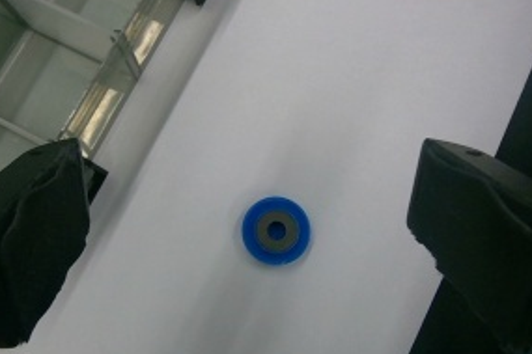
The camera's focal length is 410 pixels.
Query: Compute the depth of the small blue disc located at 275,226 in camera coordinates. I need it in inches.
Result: About 7.0 inches
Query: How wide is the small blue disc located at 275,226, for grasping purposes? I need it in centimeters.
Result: About 2.8 centimeters
